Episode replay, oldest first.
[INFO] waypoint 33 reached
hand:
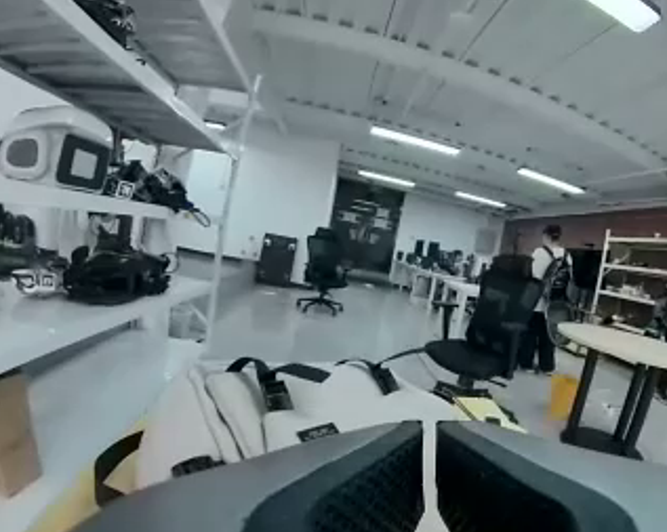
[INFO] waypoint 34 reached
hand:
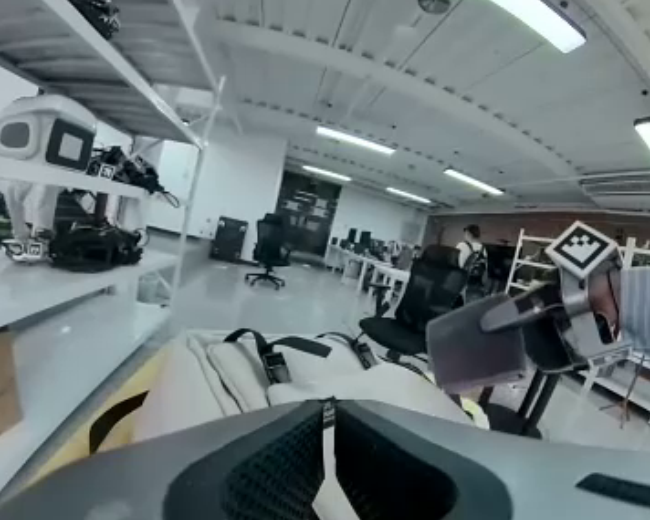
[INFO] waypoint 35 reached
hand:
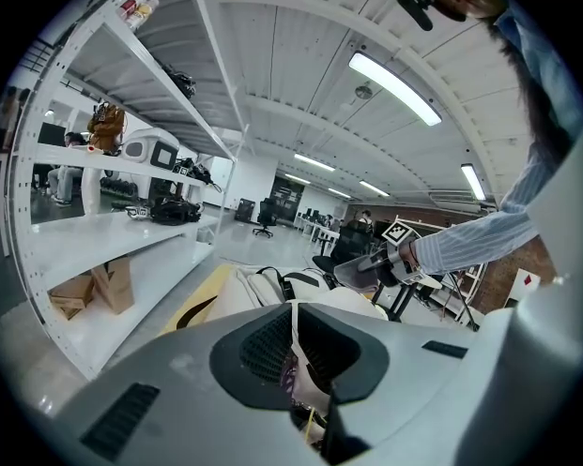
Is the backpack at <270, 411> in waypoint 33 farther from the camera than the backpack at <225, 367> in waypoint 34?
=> Yes.
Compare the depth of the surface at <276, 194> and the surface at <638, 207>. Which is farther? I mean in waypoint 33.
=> The surface at <276, 194>.
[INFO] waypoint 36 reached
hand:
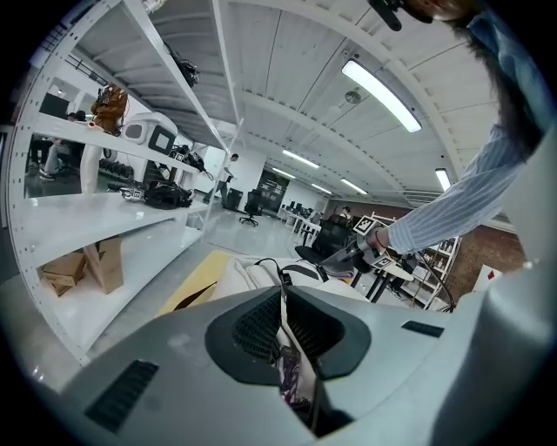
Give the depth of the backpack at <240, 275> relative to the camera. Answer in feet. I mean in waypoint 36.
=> 0.6 feet.
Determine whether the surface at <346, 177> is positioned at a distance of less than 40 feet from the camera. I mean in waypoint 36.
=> Yes.
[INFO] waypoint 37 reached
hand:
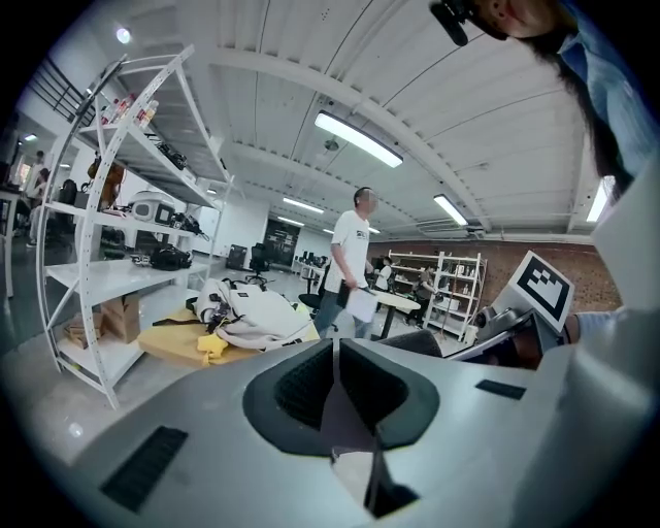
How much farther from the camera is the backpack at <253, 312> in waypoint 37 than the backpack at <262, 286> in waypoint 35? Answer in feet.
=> 0.9 feet.
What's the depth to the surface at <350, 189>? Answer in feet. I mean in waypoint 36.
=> 16.2 feet.
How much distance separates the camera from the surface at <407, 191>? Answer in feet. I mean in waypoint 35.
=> 12.1 feet.
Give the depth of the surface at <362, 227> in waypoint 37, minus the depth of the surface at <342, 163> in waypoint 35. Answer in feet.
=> -8.8 feet.
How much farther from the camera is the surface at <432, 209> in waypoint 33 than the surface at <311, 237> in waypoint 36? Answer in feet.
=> 4.7 feet.
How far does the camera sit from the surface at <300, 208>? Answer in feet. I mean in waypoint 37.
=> 17.3 feet.
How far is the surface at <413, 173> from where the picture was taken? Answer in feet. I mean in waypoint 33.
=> 16.6 feet.
